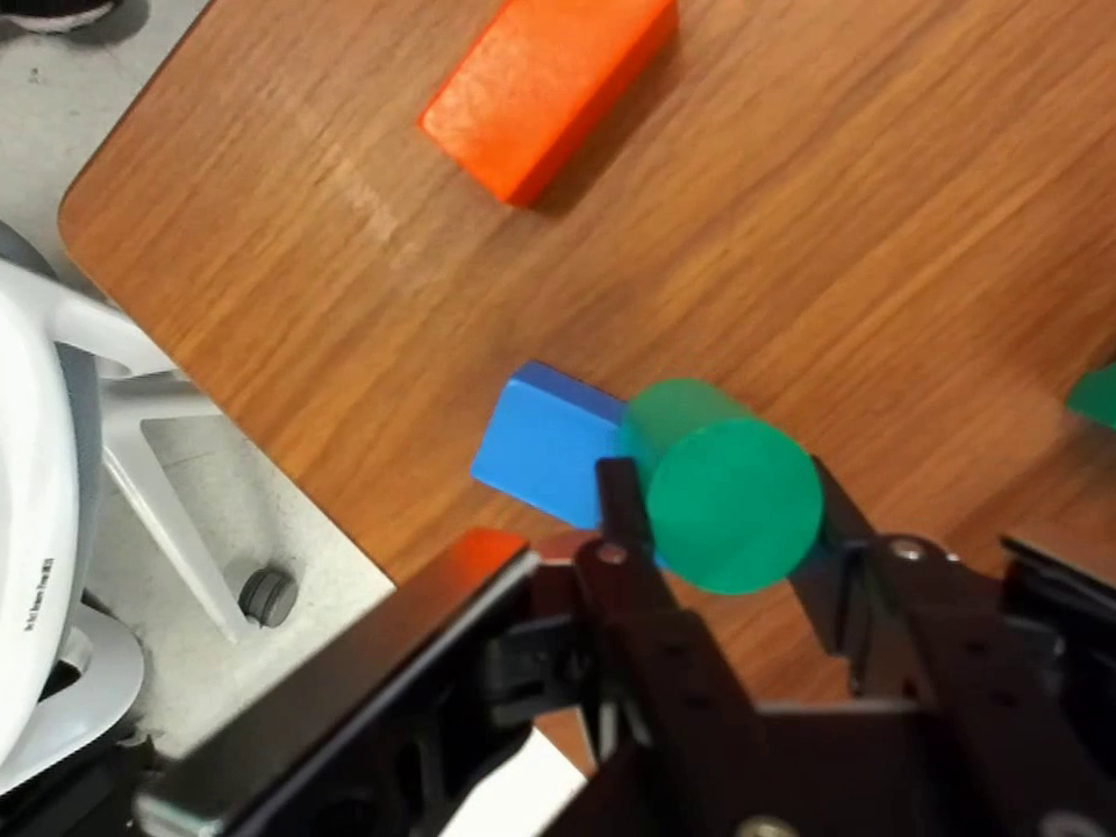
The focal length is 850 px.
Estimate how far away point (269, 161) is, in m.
0.233
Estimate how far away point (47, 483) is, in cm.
55.4
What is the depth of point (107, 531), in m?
1.068
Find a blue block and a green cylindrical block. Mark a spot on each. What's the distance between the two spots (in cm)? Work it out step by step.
Blue block: at (553, 426), depth ~ 20.1 cm
Green cylindrical block: at (734, 498), depth ~ 14.8 cm
Offset in the image plane ~ 3.5 cm
Depth offset = 20.1 - 14.8 = 5.3 cm
Distance = sqrt(offset in the image plane**2 + depth offset**2) = sqrt(3.5**2 + 5.3**2) = 6.4 cm
